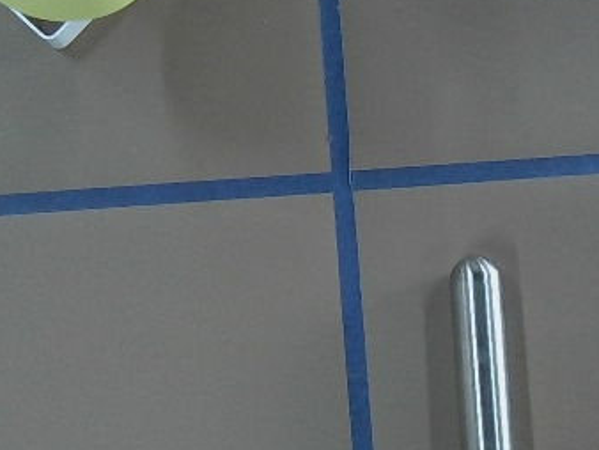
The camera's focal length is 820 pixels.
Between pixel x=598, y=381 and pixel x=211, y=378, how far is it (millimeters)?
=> About 184 millimeters apart.
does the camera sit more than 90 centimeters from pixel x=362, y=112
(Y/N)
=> N
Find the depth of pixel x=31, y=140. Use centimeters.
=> 40.7 centimeters.
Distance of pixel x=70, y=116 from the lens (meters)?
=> It's 0.407 meters away.
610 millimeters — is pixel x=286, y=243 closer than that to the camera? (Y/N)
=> Y
